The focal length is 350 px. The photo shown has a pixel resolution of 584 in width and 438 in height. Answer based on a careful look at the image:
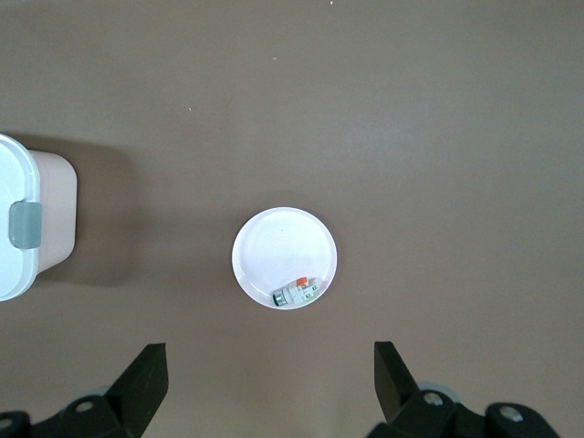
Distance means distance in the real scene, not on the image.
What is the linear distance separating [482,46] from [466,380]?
0.597 m

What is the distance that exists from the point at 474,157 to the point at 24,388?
3.100 feet

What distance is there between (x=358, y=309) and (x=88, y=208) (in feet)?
1.708

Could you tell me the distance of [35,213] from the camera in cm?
48.0

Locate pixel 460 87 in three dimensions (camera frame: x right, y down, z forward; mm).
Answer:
(280, -225, 590)

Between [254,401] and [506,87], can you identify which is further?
[254,401]

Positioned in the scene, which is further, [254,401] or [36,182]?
[254,401]

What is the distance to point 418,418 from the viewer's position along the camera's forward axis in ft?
0.315

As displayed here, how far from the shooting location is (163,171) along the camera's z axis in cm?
61.9

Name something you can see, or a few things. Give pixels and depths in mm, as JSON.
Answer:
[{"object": "white plate", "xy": [273, 251], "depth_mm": 630}]

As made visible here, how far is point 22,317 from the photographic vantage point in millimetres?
662

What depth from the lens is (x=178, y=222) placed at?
2.071ft

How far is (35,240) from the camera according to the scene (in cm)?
48.6

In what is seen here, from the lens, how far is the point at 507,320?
64.3 centimetres

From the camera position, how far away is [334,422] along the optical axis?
678 mm

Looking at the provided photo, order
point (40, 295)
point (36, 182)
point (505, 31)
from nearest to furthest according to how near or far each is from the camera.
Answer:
point (36, 182), point (505, 31), point (40, 295)

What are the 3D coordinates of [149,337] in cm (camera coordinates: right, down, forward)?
(-27.4, 22.0, 66.2)

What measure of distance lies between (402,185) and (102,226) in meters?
0.541
